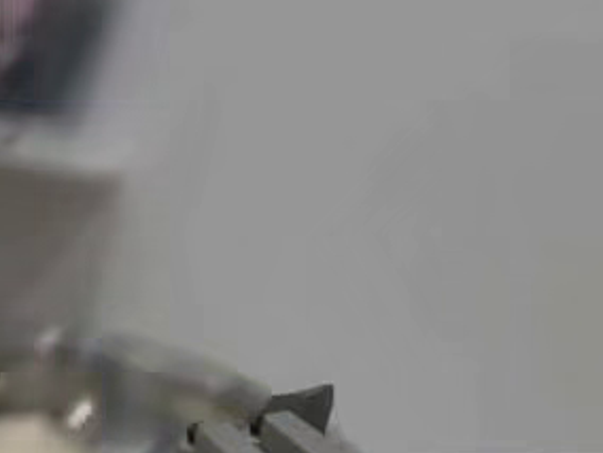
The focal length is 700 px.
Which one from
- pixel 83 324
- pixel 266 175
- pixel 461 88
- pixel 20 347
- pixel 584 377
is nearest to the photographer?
pixel 20 347

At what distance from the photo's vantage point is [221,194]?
87.8 cm

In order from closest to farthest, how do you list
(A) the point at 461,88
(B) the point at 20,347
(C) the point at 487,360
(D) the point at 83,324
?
1. (B) the point at 20,347
2. (C) the point at 487,360
3. (A) the point at 461,88
4. (D) the point at 83,324

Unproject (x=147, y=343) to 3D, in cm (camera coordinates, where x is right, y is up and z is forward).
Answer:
(-18.1, -14.2, 90.5)

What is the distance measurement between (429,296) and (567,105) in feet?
0.714

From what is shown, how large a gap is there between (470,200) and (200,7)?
1.703 ft

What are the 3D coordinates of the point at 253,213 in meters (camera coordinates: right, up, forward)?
(-0.051, 0.015, 0.835)

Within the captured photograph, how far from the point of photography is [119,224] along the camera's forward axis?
3.277 feet

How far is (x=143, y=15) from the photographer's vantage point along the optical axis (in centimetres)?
106.5

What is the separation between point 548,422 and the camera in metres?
0.553

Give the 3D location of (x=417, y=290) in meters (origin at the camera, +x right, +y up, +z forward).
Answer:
(0.112, -0.061, 0.666)

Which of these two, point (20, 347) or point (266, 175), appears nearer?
point (20, 347)

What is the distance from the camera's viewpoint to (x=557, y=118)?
60.0 centimetres

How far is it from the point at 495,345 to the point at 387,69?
0.319 meters

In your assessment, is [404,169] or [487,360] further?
[404,169]

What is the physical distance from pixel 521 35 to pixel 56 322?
0.743 metres

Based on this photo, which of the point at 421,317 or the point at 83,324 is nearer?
the point at 421,317

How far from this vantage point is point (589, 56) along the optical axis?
587 millimetres

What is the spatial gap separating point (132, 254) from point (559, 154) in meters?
0.585

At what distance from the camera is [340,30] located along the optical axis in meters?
0.802

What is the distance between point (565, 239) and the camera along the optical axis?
0.573 meters

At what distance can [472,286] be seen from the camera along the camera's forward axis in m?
0.626

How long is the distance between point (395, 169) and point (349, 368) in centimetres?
20.6
